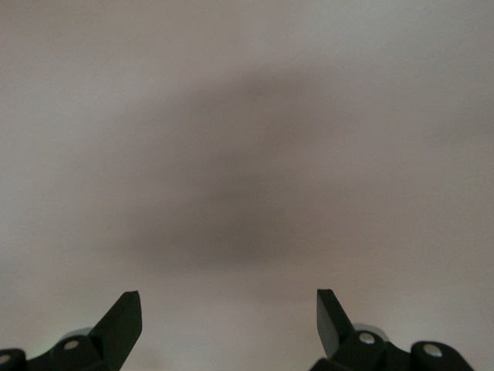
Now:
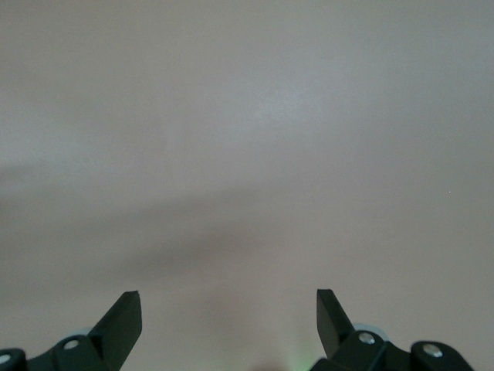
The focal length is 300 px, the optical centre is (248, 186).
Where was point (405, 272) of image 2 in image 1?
out of view
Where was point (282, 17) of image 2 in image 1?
out of view
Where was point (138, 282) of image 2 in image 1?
[219, 295]
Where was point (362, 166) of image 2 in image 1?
out of view
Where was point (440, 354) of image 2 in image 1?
on the gripper
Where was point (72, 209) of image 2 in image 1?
[127, 202]
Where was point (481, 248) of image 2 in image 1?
out of view
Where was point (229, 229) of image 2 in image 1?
[354, 245]
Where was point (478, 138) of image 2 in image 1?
out of view
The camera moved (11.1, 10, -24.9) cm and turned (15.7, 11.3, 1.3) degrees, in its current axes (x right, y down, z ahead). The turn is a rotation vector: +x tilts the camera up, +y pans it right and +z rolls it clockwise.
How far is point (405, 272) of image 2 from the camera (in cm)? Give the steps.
Match in image 1: out of view, so can't triangulate
Depth ≈ 65.8 cm
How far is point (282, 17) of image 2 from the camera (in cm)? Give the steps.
Match in image 1: out of view, so can't triangulate
Depth ≈ 58.5 cm
